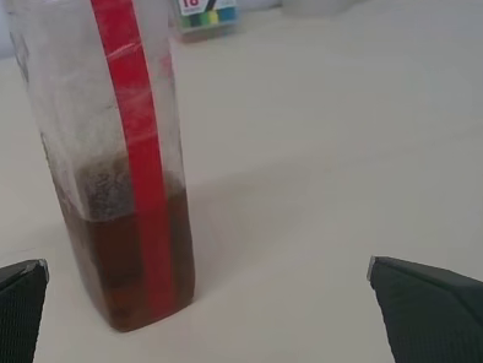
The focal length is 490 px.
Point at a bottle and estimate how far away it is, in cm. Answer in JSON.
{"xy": [83, 1], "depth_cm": 13.6}
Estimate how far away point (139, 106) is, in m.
0.158
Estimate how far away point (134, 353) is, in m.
0.192
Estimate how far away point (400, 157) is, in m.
0.283
